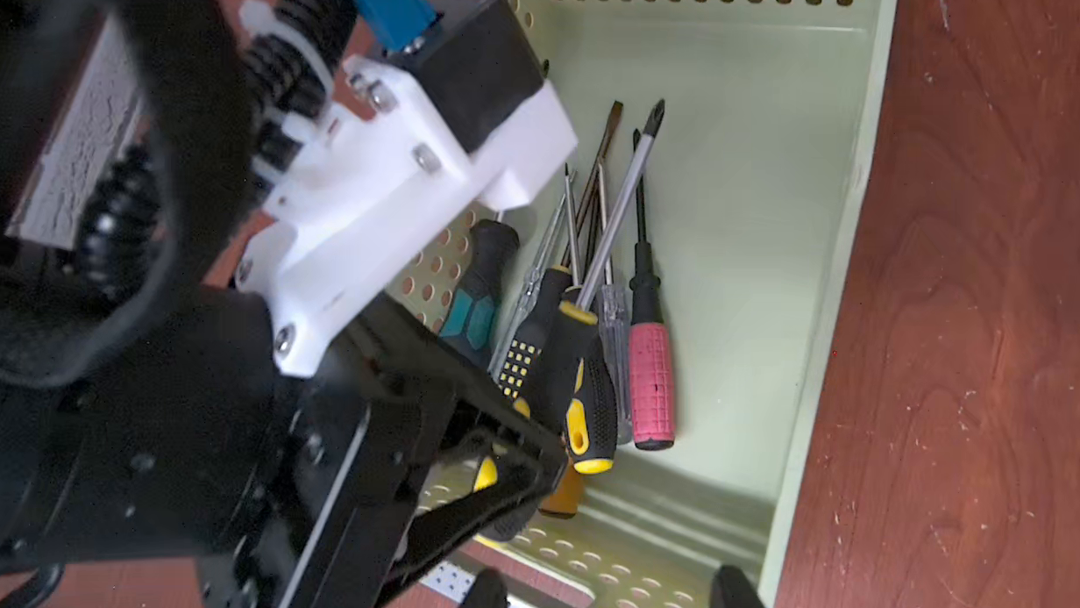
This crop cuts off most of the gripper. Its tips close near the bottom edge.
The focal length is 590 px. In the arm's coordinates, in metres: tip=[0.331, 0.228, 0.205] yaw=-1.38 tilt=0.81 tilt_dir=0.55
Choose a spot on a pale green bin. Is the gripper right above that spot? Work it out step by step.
Pale green bin: pixel (755, 37)
Spot straight below the gripper: (771, 507)
Error right in the picture: about 0.007 m (as if seen from straight overhead; perspective puts the point's pixel left of the landing spot)
Error up in the picture: about 0.224 m
Picture right, in the arm's axes = (cos(yaw), sin(yaw)) = (cos(-1.38), sin(-1.38)) = (0.190, -0.982)
Picture up, in the arm's axes = (-sin(yaw), cos(yaw)) = (0.982, 0.190)
Move = error right * picture right + error up * picture up = 0.007 * (0.190, -0.982) + 0.224 * (0.982, 0.190) = (0.221, 0.036) m
Goal = tip + move = (0.331, 0.228) + (0.221, 0.036) = (0.552, 0.264) m
Distance to move = sqrt(0.221^2 + 0.036^2) = 0.224 m
Lined up (within 0.02 m)? 0.224 >= 0.02, so no
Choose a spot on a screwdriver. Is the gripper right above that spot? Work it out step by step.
Screwdriver: pixel (650, 336)
Spot straight below the gripper: (771, 507)
Error right in the picture: about -0.051 m
Error up in the picture: about 0.073 m
Picture right, in the arm's axes = (cos(yaw), sin(yaw)) = (cos(-1.38), sin(-1.38)) = (0.190, -0.982)
Picture up, in the arm's axes = (-sin(yaw), cos(yaw)) = (0.982, 0.190)
Move = error right * picture right + error up * picture up = -0.051 * (0.190, -0.982) + 0.073 * (0.982, 0.190) = (0.062, 0.064) m
Goal = tip + move = (0.331, 0.228) + (0.062, 0.064) = (0.393, 0.292) m
Distance to move = sqrt(0.062^2 + 0.064^2) = 0.089 m
Lined up (within 0.02 m)? 0.089 >= 0.02, so no
